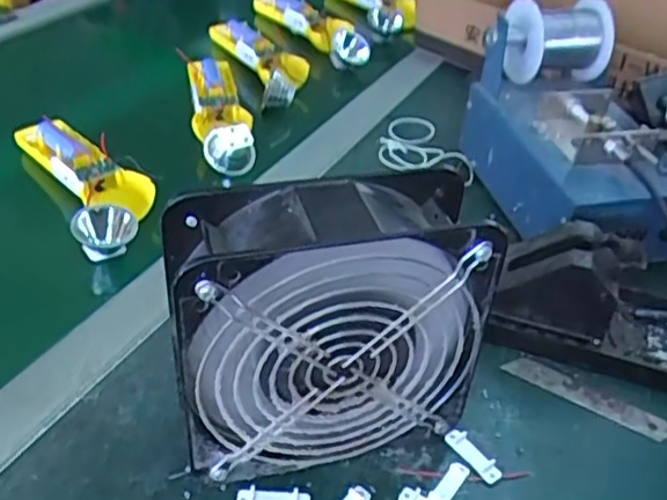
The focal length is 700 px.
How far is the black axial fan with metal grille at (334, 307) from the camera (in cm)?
35.2
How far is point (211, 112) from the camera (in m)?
0.648
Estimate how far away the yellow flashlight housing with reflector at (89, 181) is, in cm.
56.6
